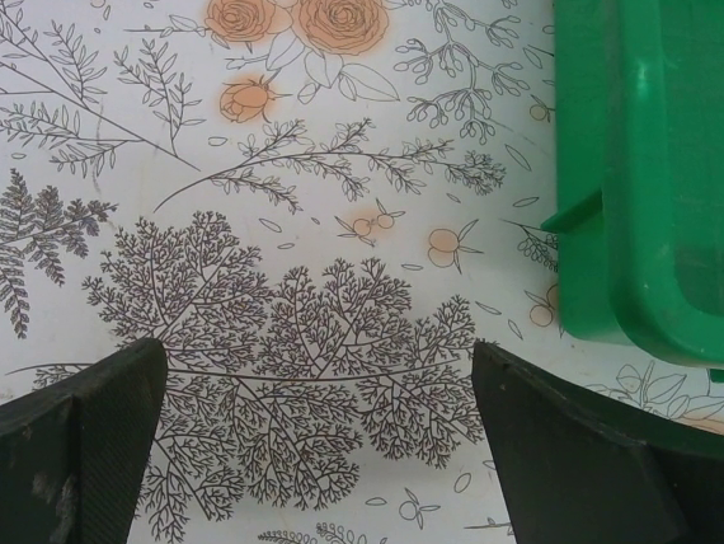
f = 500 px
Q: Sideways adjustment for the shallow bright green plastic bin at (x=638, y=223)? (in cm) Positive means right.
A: 8
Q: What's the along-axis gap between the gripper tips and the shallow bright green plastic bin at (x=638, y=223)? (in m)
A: 0.01
